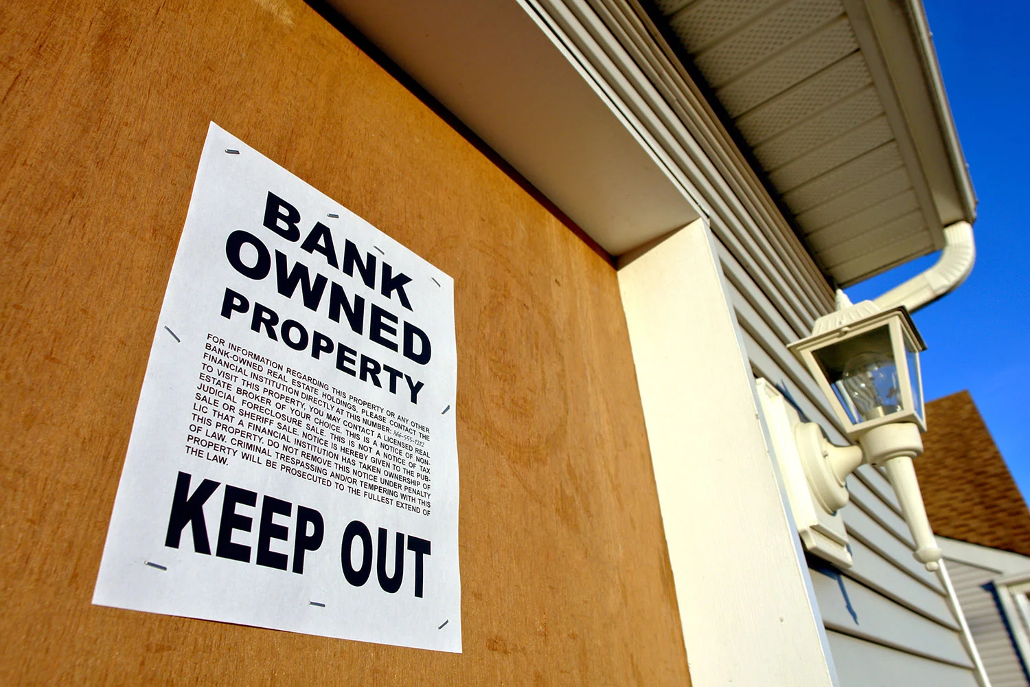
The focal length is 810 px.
Which one is closer to the lens, the spot at (356, 470) or the lamp glass pane seen at (863, 374), in this image?
[A] the lamp glass pane seen at (863, 374)
[B] the spot at (356, 470)
B

Which one is closer to the lens, the lantern top cap seen at (857, 321) or the spot at (190, 322), in this image?
[A] the lantern top cap seen at (857, 321)
[B] the spot at (190, 322)
B

Which one is closer to the lens, the outdoor wall lantern seen at (868, 409) or the spot at (417, 554), in this image?
[A] the outdoor wall lantern seen at (868, 409)
[B] the spot at (417, 554)
B

From this vantage point, how far off is the spot at (252, 71)?
[A] 0.65 m
[B] 0.34 m
A

What is the distance between the lantern top cap seen at (857, 321) and the lamp glass pane seen at (863, 374), measured point to point?
[A] 0.11 m
[B] 0.07 m
B

Taking depth into account, what's the distance between the outdoor wall lantern seen at (868, 409) and the spot at (190, 322)?
[A] 0.58 m
[B] 0.81 m
B

